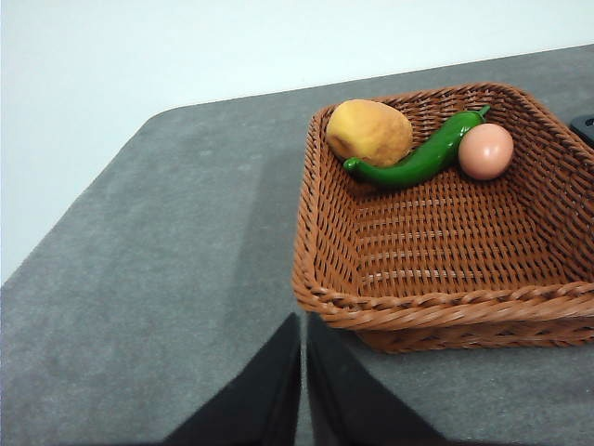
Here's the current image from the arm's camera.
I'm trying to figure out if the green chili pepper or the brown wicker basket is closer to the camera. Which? brown wicker basket
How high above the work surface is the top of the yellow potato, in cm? 8.5
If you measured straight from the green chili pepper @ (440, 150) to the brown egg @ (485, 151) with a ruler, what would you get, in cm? 4.1
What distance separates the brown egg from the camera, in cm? 34.5
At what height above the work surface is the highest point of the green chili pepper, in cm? 5.7
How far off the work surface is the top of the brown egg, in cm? 5.1
